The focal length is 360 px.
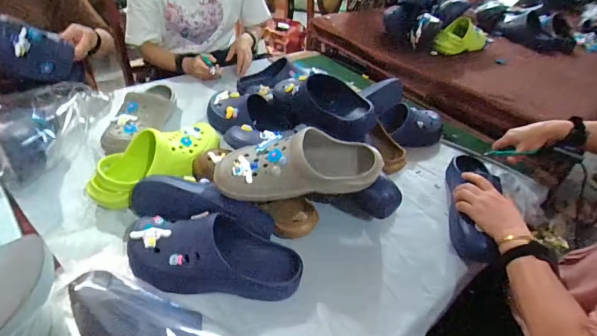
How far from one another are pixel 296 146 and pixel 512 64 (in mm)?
866

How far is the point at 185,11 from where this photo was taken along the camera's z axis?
1.113 meters

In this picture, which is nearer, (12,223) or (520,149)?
(12,223)

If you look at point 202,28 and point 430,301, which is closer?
point 430,301

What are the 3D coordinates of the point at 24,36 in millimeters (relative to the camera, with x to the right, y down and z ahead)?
(-596, -287, 778)

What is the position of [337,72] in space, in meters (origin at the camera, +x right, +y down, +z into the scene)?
(0.129, -0.311, 1.171)

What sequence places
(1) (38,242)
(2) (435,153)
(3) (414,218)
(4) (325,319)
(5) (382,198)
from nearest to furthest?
(1) (38,242) → (4) (325,319) → (5) (382,198) → (3) (414,218) → (2) (435,153)

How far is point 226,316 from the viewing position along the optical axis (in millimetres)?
527

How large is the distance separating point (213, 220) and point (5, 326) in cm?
26.9

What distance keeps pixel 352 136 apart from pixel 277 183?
0.213 metres

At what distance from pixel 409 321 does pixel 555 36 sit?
1.201 metres

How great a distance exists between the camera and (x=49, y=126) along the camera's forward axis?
28.77 inches

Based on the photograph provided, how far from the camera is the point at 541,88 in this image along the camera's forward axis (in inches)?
39.48

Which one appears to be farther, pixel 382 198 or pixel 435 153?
pixel 435 153

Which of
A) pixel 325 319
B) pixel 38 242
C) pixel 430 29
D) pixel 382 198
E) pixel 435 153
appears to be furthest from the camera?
pixel 430 29

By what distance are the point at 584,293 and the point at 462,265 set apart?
0.174 metres

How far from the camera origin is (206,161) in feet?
2.346

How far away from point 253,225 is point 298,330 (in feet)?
0.590

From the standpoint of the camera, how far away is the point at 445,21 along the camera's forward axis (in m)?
1.190

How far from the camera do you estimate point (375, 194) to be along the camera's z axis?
2.079 ft

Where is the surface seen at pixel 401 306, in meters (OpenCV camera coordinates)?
(0.170, 0.228, 0.589)

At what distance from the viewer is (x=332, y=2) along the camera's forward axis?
6.086 ft

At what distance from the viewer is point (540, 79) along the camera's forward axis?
41.05 inches
